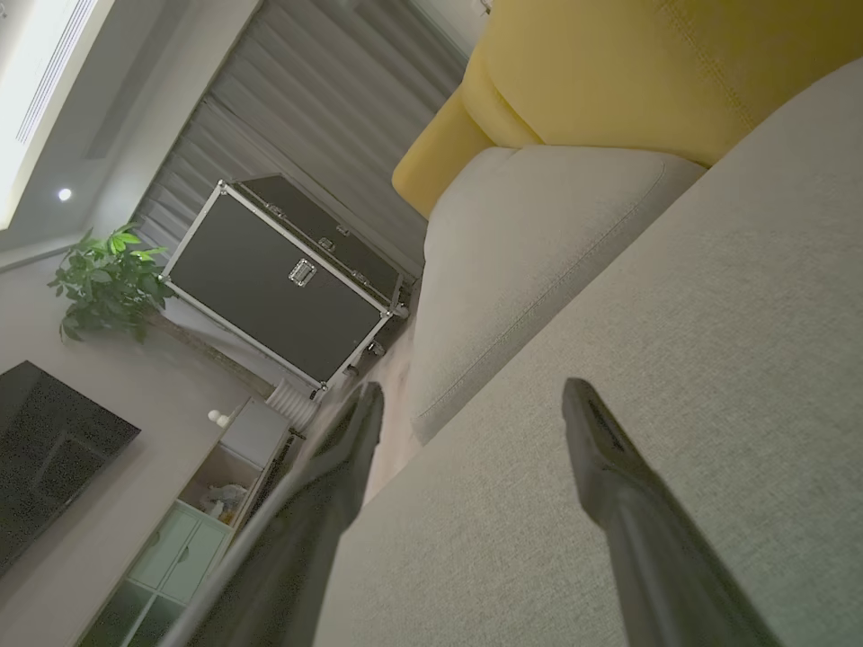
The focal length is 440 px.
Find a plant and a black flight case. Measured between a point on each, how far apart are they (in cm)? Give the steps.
Plant: at (106, 279), depth ≈ 283.5 cm
Black flight case: at (286, 279), depth ≈ 257.7 cm
Offset in the image plane ≈ 130.1 cm
Depth offset = 283.5 - 257.7 = 25.8 cm
Total distance = √(offset in the image plane² + depth offset²) = √(130.1² + 25.8²) = 132.6 cm
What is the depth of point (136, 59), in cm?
280.8
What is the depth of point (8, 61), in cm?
212.9
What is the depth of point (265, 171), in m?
3.334
